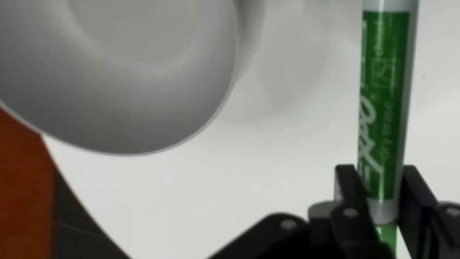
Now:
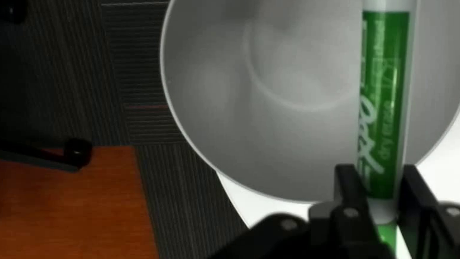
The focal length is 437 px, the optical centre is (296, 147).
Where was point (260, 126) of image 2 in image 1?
[59, 54]
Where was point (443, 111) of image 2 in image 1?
[212, 106]
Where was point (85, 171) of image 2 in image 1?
hidden
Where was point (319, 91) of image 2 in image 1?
[134, 45]
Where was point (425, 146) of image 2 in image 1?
[186, 132]
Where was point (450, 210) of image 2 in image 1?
on the gripper
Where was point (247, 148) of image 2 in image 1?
[31, 70]
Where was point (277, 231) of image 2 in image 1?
on the gripper
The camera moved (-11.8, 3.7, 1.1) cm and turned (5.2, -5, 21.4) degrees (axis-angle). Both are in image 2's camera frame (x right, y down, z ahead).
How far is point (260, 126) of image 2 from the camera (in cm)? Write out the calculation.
Same point in image 1: (59, 54)
Lens distortion: small
Without the rotation = (59, 54) rotated by (-5.2, 5, -21.4) degrees = (97, 178)
Shift in x = 97 - 260 = -163 px
Pixels from centre = 97 - 296 = -199 px
Depth = (focal length · move right - pixels from centre · move ahead) / shift = (437 · (-11.8) - (-199) · 1.1) / (-163) = (-5156.6 - (-218.9)) / (-163) = -4937.7 / (-163) = 30.3 cm
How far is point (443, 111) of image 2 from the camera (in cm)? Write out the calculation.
Same point in image 1: (212, 106)
Lens distortion: small
Without the rotation = (212, 106) rotated by (-5.2, 5, -21.4) degrees = (249, 171)
Shift in x = 249 - 443 = -194 px
Pixels from centre = 249 - 296 = -47 px
Depth = (focal length · move right - pixels from centre · move ahead) / shift = (437 · (-11.8) - (-47) · 1.1) / (-194) = (-5156.6 - (-51.7)) / (-194) = -5104.9 / (-194) = 26.3 cm
